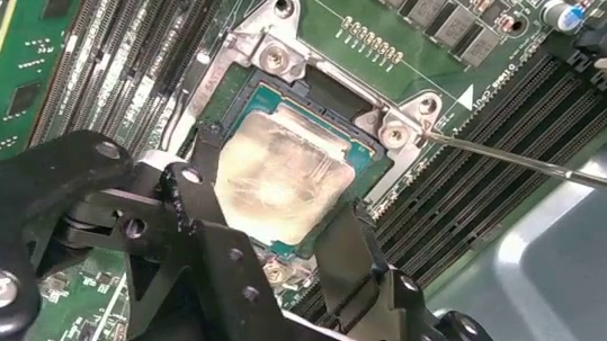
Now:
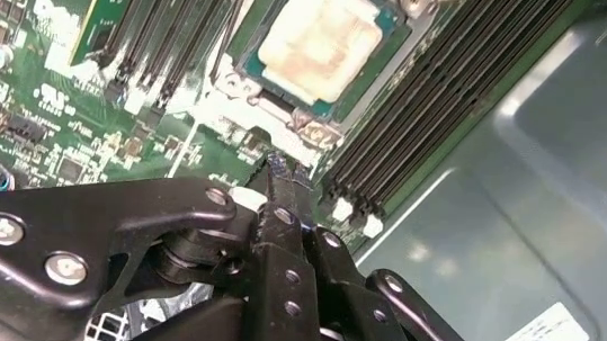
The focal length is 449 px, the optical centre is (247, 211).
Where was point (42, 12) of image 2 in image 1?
out of view
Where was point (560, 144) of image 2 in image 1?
[581, 326]
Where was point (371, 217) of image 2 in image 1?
out of view
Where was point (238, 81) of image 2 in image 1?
hidden
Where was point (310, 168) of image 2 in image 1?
hidden
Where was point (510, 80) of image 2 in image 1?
[517, 215]
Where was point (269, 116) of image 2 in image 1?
hidden
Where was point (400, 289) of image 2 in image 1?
on the gripper
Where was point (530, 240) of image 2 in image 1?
out of view
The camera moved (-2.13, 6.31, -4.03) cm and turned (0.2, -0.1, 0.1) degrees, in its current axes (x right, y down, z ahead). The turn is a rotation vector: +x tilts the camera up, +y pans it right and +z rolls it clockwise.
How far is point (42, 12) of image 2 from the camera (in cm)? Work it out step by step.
Same point in image 1: out of view, so can't triangulate
Estimated depth ≈ 19.3 cm
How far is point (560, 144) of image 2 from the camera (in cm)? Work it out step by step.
Same point in image 1: (581, 326)
Lens distortion: small
Corrected for the turn = (581, 326) rotated by (-0.2, 0.1, -0.1) degrees = (583, 327)
Shift in y = 327 − 144 = 183 px
Pixels from centre = 327 − 211 = 116 px
Depth = (focal length × move down − pixels from centre × move ahead) ÷ shift = (449 × 6.31 − 116 × (-4.03)) ÷ 183 = (2833.19 − (-467.48)) ÷ 183 = 3300.67 ÷ 183 = 18.0 cm
